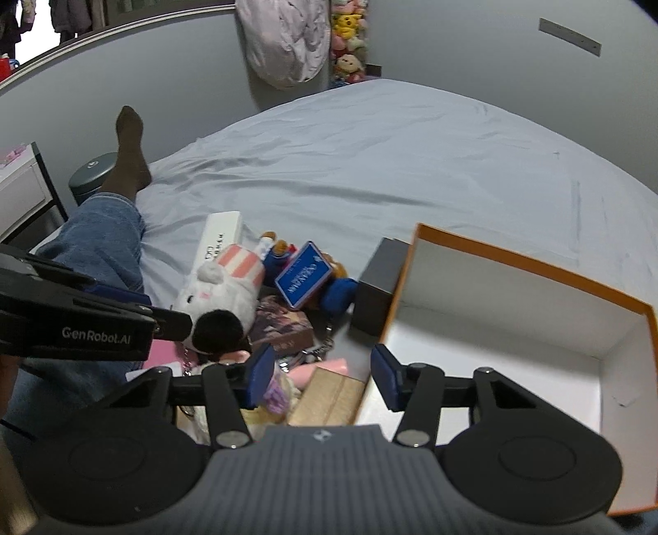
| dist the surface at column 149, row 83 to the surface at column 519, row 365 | 1.614 meters |
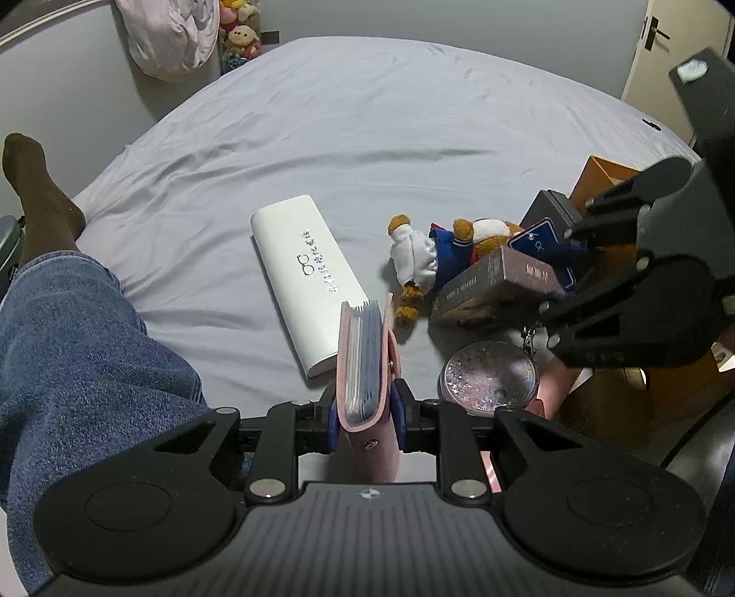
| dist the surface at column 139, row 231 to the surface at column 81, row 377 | 0.277 meters |
